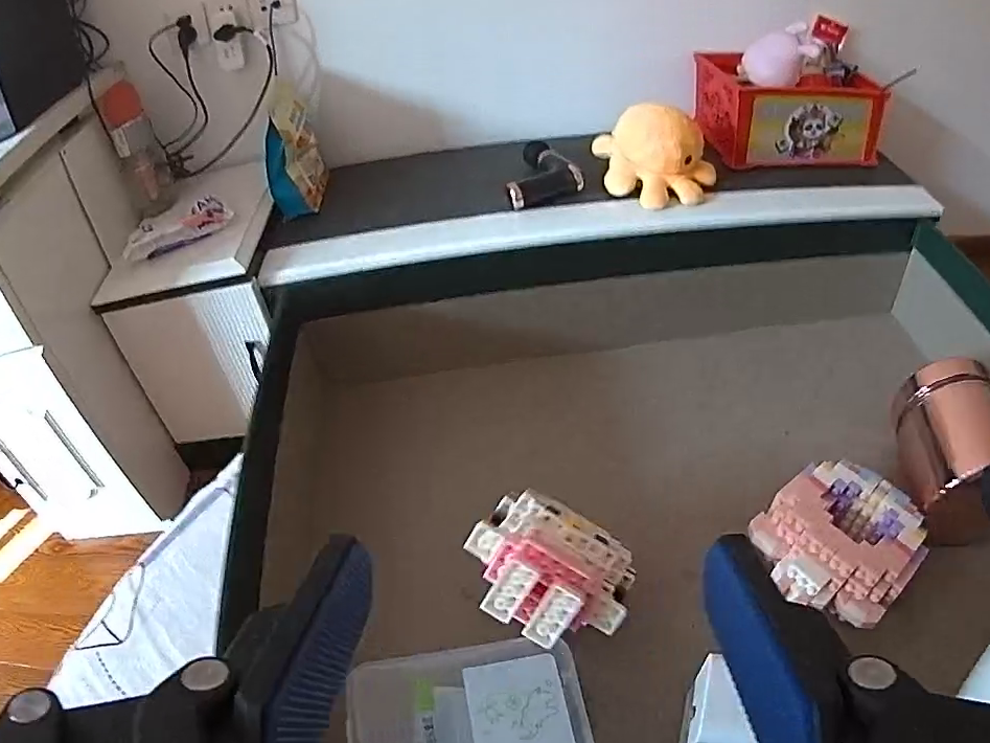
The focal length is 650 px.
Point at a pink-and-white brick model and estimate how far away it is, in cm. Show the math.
Pixel: (555, 570)
Endpoints: (473, 527), (623, 619)
Span in the image = √((623 - 473)² + (619 - 527)²) = 176 px
Real span ≈ 5.0 cm
Distance = focal length × real span / span in the image = 650 × 5.0 / 176 = 18.5 cm
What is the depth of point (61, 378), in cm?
77.9
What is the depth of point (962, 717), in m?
0.065
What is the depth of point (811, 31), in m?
1.084
